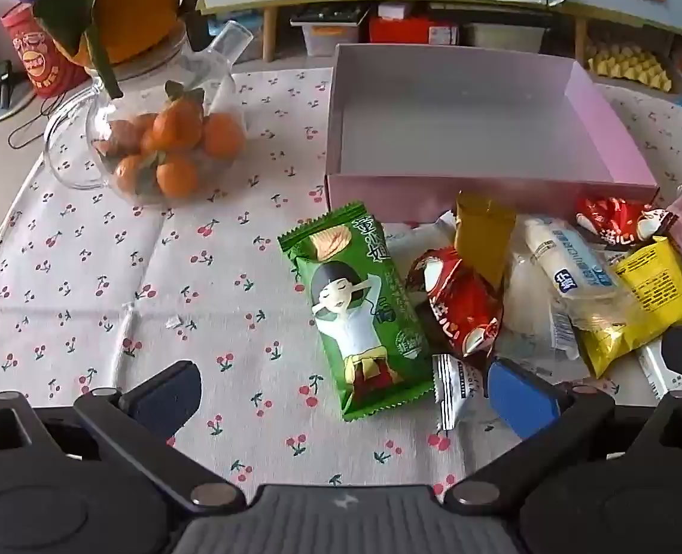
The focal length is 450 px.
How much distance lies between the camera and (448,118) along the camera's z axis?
0.385 meters

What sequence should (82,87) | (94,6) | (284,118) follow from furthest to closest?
(82,87) → (284,118) → (94,6)

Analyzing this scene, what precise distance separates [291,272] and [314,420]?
10.2 cm

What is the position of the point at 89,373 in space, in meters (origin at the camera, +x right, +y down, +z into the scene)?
(-0.166, 0.065, 0.257)

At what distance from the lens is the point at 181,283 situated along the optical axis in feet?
0.964

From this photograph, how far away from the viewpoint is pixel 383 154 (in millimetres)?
357

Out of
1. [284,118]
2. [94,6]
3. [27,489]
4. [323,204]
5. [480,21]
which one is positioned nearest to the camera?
[27,489]

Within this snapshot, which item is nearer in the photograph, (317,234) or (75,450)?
(75,450)

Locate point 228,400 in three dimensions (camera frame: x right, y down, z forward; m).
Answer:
(-0.064, 0.071, 0.244)

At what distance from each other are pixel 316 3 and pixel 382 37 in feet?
0.647

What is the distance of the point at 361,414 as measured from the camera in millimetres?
215

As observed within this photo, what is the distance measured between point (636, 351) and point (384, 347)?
0.171 meters

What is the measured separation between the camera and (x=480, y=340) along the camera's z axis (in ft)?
0.708

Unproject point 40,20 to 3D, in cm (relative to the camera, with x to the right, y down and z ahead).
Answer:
(-17.1, -14.3, 17.7)

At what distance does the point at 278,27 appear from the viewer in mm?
1056

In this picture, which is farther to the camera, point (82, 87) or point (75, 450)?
point (82, 87)

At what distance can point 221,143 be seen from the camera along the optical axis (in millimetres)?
348

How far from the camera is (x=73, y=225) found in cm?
33.7

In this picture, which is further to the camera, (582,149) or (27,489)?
(582,149)

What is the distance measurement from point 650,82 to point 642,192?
109.1cm

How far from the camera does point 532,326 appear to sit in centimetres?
22.6

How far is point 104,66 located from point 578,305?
300 mm

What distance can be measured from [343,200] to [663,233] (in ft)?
0.738
